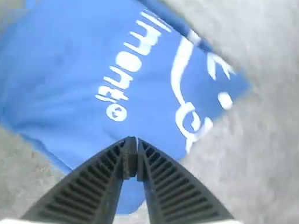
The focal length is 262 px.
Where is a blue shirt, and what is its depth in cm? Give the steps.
Pixel: (77, 67)
Edges: (22, 17), (189, 149)
Span in the image = sqrt((189 - 22)**2 + (149 - 17)**2) = 213 px
True span ~ 17.9 cm
Depth = focal length * true span / span in the image = 262 * 17.9 / 213 = 22.0 cm
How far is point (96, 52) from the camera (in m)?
0.217
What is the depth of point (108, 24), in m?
0.212
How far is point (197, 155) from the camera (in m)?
0.244
